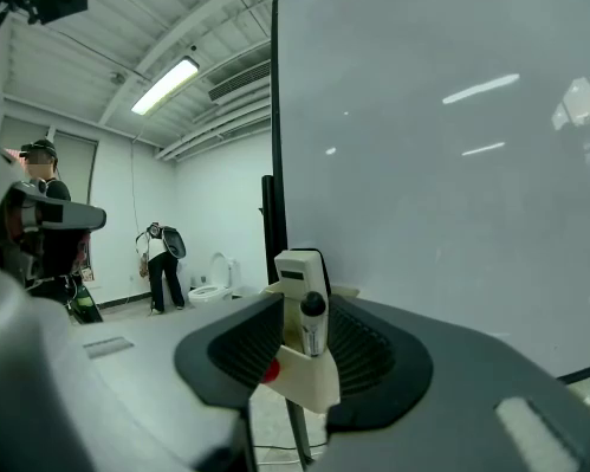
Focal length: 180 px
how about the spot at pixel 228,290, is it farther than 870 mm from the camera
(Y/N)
Y
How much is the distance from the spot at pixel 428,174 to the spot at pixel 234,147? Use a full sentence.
The actual distance between the spot at pixel 428,174 and the spot at pixel 234,147 is close to 285.2 cm.
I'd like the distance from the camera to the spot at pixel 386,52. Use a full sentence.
From the viewpoint of this photo, the spot at pixel 386,52 is 14.2 cm away.
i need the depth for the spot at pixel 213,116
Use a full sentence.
In this image, the depth of the spot at pixel 213,116 is roughly 208.3 cm.
